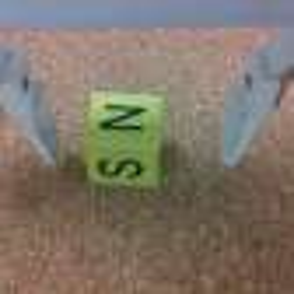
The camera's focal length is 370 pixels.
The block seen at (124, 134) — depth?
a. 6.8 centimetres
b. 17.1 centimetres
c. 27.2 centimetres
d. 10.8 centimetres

b

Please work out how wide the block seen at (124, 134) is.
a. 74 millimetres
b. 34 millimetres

b

